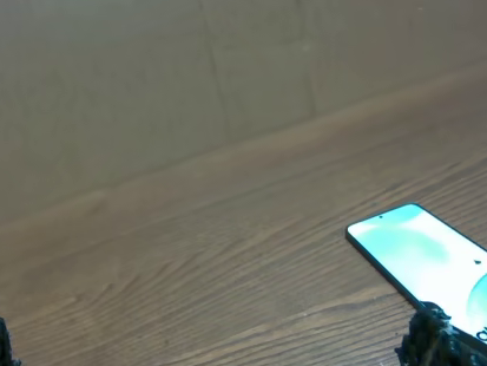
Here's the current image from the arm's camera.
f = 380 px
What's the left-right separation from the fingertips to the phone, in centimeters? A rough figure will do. Right 19 centimetres
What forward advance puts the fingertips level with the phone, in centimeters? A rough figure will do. 17 centimetres
